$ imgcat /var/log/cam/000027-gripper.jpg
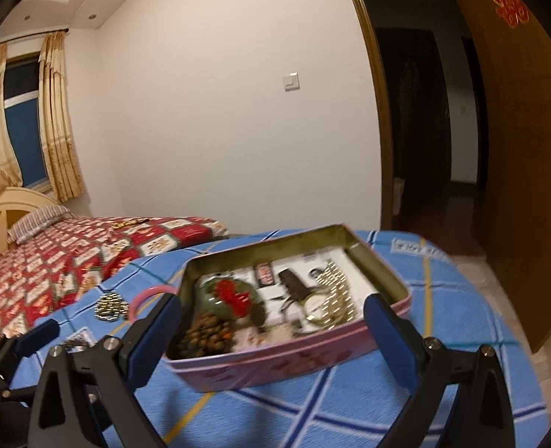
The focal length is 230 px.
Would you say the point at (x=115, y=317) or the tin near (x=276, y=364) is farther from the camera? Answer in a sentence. Between the tin near (x=276, y=364) and the point at (x=115, y=317), the one that lies farther from the camera is the point at (x=115, y=317).
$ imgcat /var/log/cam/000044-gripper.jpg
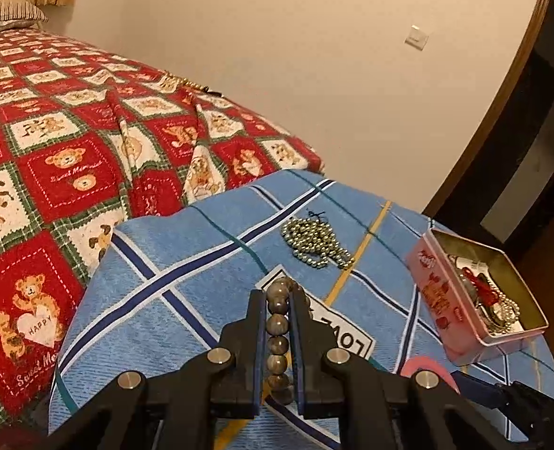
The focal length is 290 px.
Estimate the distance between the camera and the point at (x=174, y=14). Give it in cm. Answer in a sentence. The range from the camera to the point at (x=174, y=14) is 132.3 cm.
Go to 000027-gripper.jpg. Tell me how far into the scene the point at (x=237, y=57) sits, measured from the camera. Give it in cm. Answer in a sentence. The camera is separated from the point at (x=237, y=57) by 108.5 cm.
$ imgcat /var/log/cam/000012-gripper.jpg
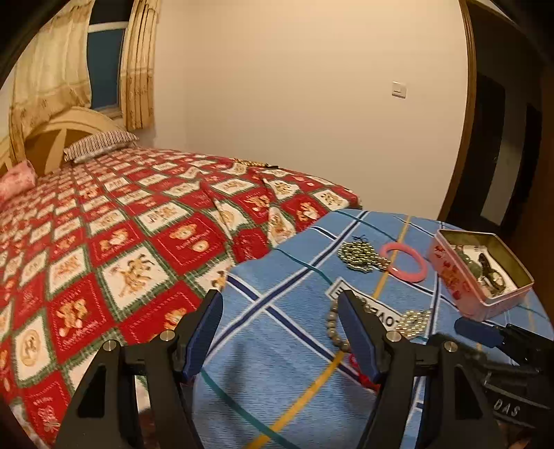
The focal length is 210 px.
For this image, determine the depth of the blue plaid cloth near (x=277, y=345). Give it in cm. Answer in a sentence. The range from the camera to the blue plaid cloth near (x=277, y=345) is 15.1 cm.
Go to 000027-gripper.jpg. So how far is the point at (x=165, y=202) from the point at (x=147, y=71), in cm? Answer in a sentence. Taking depth into account, the point at (x=165, y=202) and the point at (x=147, y=71) are 113.7 cm apart.
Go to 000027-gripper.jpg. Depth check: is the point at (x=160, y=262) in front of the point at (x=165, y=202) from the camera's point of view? yes
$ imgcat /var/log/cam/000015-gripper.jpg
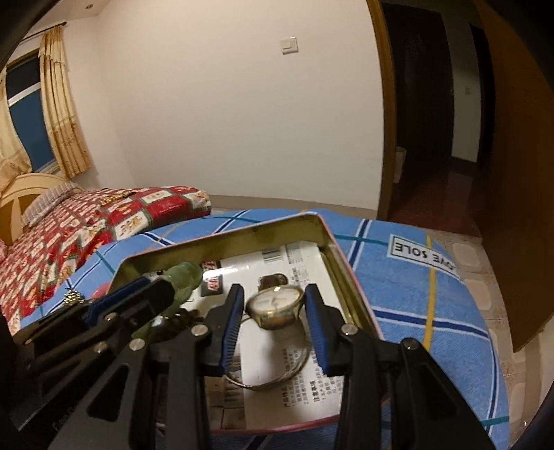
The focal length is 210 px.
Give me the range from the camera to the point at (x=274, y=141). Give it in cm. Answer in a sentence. Along the camera's viewing axis, the point at (x=274, y=141) is 114.5 cm out.
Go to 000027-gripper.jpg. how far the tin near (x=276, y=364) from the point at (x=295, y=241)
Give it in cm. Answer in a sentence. The 3D distance between the tin near (x=276, y=364) and the point at (x=295, y=241) comes to 16.3 cm.
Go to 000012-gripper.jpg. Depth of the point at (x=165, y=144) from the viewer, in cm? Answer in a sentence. The point at (x=165, y=144) is at a depth of 181.6 cm.
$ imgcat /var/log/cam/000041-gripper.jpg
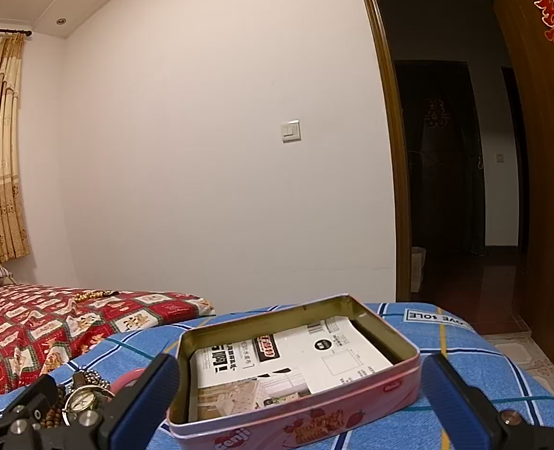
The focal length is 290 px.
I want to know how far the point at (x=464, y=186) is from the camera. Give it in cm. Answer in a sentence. In camera coordinates, the point at (x=464, y=186) has a depth of 236.7 cm.
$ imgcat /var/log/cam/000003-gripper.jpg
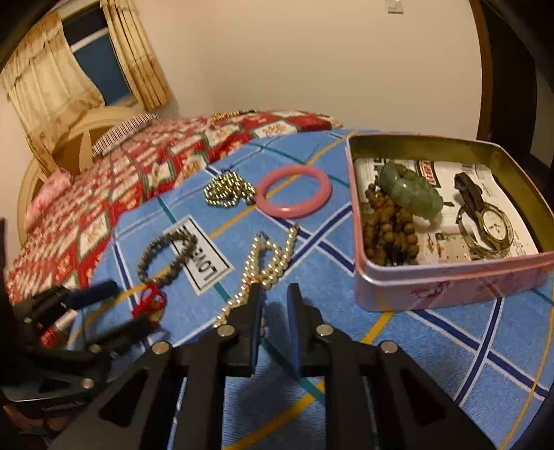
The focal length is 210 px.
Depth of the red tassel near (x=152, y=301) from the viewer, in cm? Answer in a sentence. Seen from the camera, the red tassel near (x=152, y=301) lies at a depth of 15.7 cm.
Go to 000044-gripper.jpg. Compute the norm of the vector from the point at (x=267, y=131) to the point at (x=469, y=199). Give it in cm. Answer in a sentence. A straight line from the point at (x=267, y=131) to the point at (x=469, y=199) would be 283.9 cm long.
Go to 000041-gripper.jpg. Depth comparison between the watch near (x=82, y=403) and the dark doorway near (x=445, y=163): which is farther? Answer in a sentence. Comparing how far the watch near (x=82, y=403) and the dark doorway near (x=445, y=163) are from the camera, the farther is the dark doorway.
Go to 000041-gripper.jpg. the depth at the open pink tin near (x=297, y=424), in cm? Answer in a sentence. Relative to the camera, the open pink tin near (x=297, y=424) sits at a depth of 16.6 cm.
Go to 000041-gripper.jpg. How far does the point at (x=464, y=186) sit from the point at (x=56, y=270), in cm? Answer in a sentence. A string stretched from the point at (x=56, y=270) to the point at (x=464, y=186) would measure 367.4 cm.
